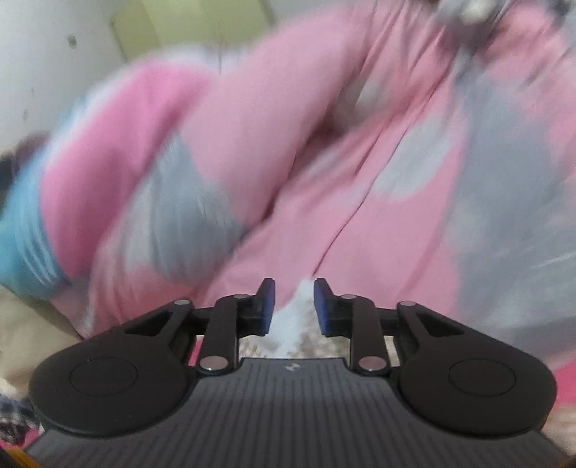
Q1. Determine whether pixel (320,238) or pixel (276,193) is closer to the camera.
A1. pixel (320,238)

Q2. What's the depth of pixel (179,439) in this frame in centimeters? Digits only.
A2. 3.2

Q3. Which one's further back, pixel (90,58) or pixel (198,133)?
A3. pixel (90,58)

Q4. Depth of pixel (304,188) from the viewer in centimeters? Digits only.
A4. 30.0

Q5. What's the camera depth reading for pixel (202,129) in centimeters? Digits only.
A5. 30.2

Q6. How far is pixel (202,129) from pixel (90,58) in centimeters? Digits only.
A6. 174.2

Q7. Estimate the true distance between pixel (179,439) and pixel (320,238). Give it in centimeters. Digits only.
A7. 24.0

